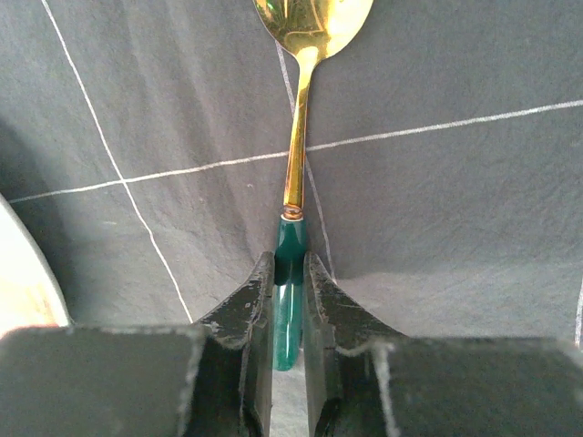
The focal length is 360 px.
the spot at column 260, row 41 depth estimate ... 11.8 cm
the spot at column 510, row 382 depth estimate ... 3.1 cm
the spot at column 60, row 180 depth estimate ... 17.0 cm
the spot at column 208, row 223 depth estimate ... 15.6 cm
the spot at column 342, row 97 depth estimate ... 11.8 cm
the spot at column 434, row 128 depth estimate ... 11.4 cm
